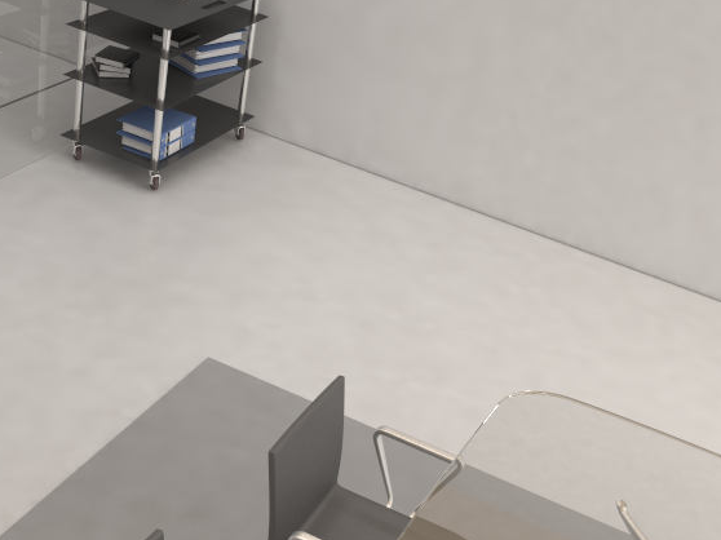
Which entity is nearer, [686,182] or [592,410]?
[592,410]

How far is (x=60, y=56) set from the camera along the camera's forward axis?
5.65 metres

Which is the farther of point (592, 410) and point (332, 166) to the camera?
point (332, 166)

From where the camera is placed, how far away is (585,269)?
19.2 ft

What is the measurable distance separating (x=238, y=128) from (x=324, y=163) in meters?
0.51

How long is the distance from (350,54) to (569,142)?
1.27m

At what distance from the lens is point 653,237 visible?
584cm

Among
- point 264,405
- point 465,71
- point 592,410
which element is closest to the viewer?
point 592,410

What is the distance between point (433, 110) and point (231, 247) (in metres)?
1.41

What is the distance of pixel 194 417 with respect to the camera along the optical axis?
4245 mm

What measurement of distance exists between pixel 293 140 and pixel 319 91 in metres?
0.35

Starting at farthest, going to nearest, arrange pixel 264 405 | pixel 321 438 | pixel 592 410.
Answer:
pixel 264 405 → pixel 592 410 → pixel 321 438

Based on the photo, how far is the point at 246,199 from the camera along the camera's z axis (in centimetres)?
584

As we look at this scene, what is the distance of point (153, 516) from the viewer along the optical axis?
3769mm

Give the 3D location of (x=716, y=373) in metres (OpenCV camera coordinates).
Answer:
(1.63, 0.48, 5.19)

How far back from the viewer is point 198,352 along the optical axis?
4.62m

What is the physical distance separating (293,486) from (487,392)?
1.81 m

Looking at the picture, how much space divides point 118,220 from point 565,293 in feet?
7.14

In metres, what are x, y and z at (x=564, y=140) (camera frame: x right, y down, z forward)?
(1.04, -0.66, 5.84)

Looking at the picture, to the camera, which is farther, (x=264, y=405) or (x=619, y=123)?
(x=619, y=123)

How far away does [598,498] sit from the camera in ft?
10.2

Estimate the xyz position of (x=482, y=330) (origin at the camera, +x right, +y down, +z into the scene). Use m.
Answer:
(0.55, 0.27, 5.16)

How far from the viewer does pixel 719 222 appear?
5.67 m
